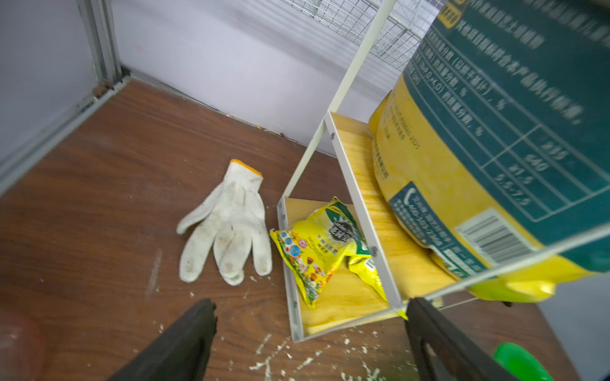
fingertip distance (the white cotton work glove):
25.3 cm
